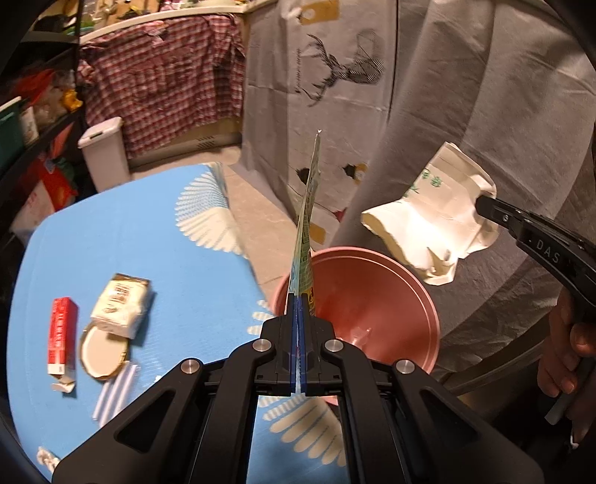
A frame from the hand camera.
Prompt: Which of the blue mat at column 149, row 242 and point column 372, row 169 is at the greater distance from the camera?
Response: point column 372, row 169

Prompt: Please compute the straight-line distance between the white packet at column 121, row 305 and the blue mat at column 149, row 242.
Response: 12.8 cm

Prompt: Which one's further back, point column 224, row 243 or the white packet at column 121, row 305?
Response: point column 224, row 243

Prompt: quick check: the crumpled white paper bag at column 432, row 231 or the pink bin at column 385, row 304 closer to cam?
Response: the crumpled white paper bag

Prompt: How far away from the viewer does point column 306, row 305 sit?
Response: 10.9 cm

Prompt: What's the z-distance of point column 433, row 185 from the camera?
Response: 19.0 cm

